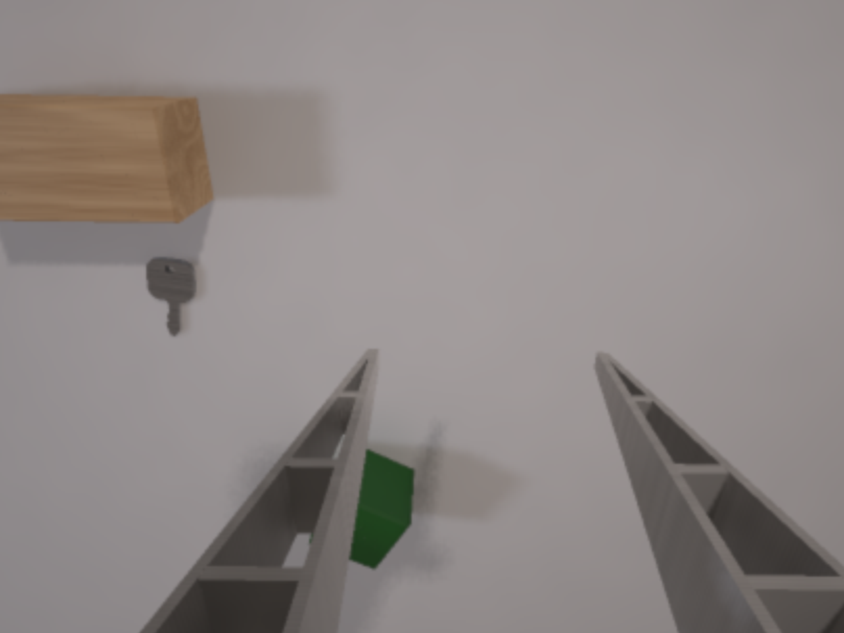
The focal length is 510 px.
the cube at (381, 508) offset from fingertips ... left by 4.1 centimetres; down by 14.2 centimetres; forward by 7.2 centimetres
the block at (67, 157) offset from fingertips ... left by 14.2 centimetres; up by 2.7 centimetres; forward by 7.8 centimetres
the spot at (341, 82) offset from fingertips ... left by 5.1 centimetres; up by 4.8 centimetres; forward by 11.4 centimetres
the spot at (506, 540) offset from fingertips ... right by 2.7 centimetres; down by 20.9 centimetres; forward by 10.5 centimetres
